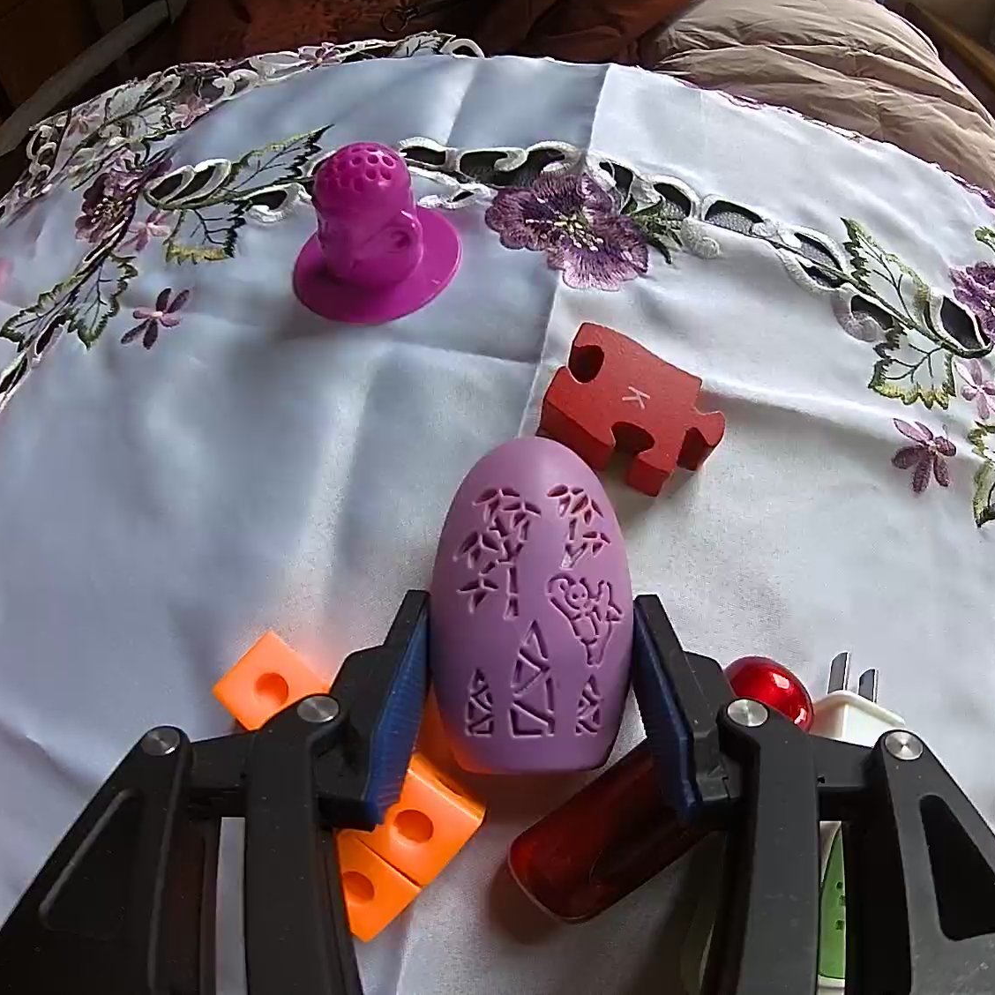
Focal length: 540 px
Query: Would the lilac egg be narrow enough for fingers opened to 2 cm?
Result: no
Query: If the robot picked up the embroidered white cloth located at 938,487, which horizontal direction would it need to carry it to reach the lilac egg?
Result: left
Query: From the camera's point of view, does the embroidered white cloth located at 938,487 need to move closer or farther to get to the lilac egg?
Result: closer
